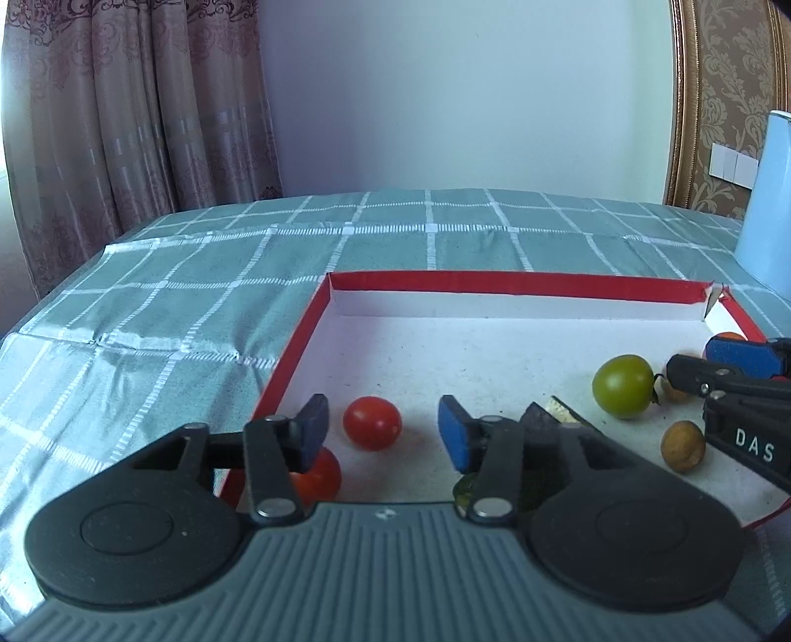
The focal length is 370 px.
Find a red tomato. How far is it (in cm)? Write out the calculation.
Location: (372, 422)
Opposite edges: (341, 424), (402, 424)
Apparent size = 402 - 341 = 61 px
Actual size ~ 2.8 cm
Distance from the camera = focal length * actual size / apparent size = 370 * 2.8 / 61 = 17.0 cm
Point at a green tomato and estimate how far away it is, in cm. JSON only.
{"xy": [624, 386], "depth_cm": 15.5}
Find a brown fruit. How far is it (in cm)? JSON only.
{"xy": [683, 446], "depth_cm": 12.5}
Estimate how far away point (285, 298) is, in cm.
29.2
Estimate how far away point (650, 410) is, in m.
0.168
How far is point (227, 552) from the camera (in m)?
0.046
